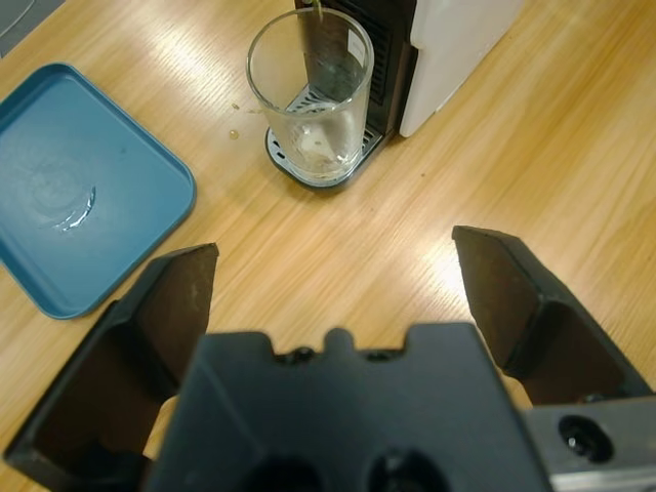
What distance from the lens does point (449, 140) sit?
0.278 metres

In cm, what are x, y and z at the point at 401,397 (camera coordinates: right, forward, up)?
(1.0, 4.8, -2.1)

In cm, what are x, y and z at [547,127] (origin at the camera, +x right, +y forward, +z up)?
(19.5, 27.6, 12.7)

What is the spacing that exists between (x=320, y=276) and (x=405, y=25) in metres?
0.175

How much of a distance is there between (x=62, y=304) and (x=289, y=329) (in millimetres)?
199

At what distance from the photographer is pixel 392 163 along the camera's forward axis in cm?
27.6

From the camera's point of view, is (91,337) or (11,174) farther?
(11,174)

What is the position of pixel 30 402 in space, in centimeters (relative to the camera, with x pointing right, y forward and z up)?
(-25.4, 24.5, -11.4)

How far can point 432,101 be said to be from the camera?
253mm

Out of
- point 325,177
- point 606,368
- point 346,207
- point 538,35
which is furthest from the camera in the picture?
point 538,35

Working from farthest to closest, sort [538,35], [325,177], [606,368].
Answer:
1. [538,35]
2. [325,177]
3. [606,368]

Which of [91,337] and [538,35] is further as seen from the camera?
[538,35]

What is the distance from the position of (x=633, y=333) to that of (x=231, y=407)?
0.321 metres

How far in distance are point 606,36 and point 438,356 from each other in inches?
17.02

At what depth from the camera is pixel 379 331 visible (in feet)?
0.810

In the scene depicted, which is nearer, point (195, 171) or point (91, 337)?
point (91, 337)

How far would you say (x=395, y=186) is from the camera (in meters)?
0.271

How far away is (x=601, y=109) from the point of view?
0.278 meters

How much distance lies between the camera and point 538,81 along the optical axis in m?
0.286

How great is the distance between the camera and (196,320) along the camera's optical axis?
0.102 m

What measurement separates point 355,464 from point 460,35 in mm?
257

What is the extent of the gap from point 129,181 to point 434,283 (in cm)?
28.8

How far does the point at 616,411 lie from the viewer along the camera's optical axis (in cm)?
4.9
